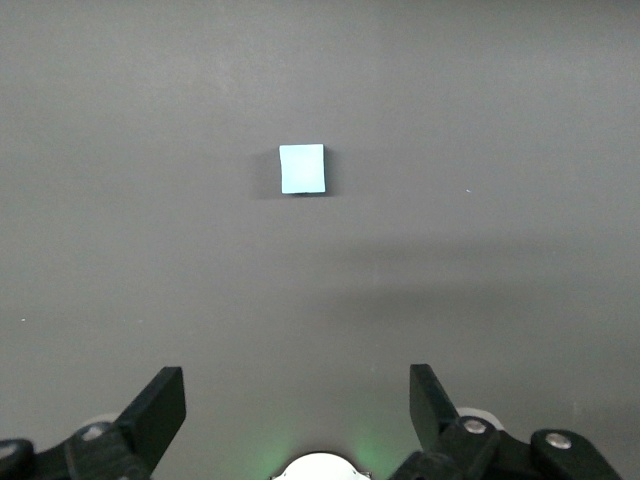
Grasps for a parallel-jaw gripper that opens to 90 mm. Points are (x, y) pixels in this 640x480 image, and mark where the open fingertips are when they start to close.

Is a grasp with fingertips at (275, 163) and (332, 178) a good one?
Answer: Yes

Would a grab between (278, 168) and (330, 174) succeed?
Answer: Yes

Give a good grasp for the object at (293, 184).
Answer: [[276, 168], [330, 167]]

